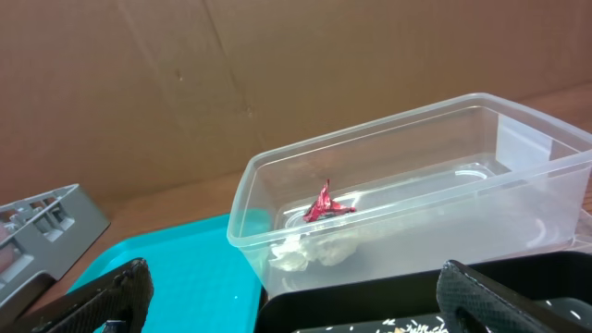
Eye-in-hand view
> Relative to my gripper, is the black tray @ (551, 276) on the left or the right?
My answer: right.
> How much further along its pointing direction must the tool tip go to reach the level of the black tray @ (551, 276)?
Around 108 mm to go.
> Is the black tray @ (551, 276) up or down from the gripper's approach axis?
The gripper should go down.
